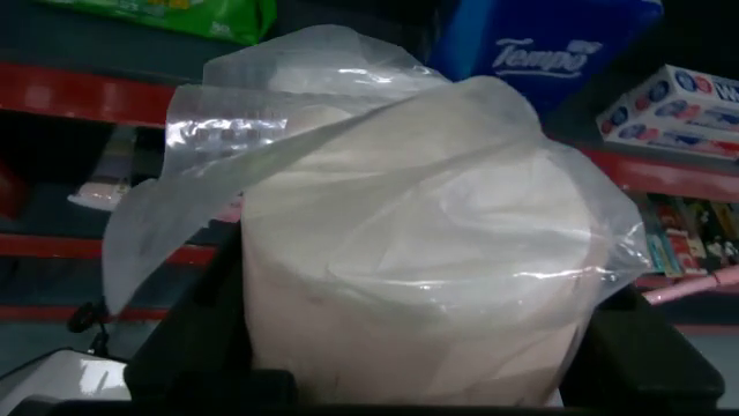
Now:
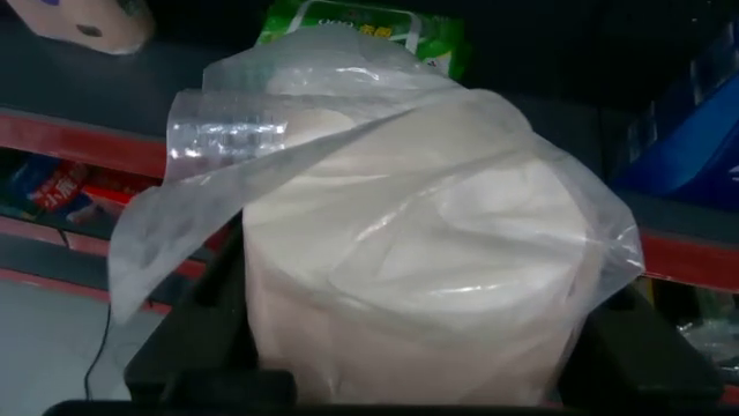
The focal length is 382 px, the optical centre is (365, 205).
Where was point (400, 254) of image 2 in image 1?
moved
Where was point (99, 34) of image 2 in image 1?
out of view
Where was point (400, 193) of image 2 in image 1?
moved
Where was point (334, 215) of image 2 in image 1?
moved
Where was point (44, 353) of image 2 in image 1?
out of view
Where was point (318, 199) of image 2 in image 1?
moved
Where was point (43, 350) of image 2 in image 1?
out of view
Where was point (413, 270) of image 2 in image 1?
moved
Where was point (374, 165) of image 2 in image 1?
moved
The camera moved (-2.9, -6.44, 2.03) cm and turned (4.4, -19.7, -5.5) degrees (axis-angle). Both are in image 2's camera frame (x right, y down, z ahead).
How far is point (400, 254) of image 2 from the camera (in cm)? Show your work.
Same point in image 1: it moved, so can't triangulate
Estimated depth: about 7.3 cm
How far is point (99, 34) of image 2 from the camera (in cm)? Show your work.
Same point in image 1: out of view, so can't triangulate
Estimated depth: about 42.9 cm
